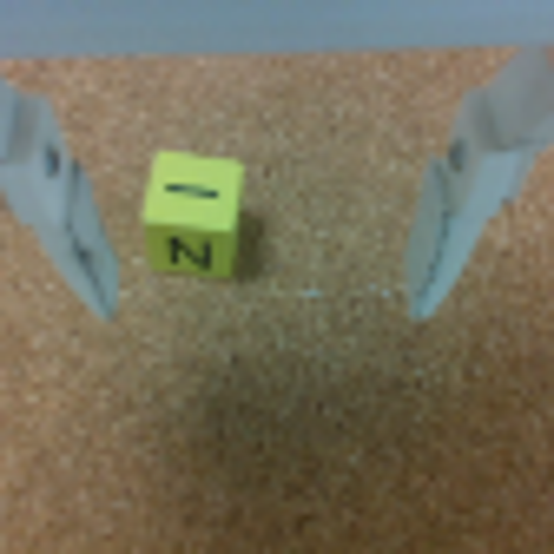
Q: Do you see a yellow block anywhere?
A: Yes
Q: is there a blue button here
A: No
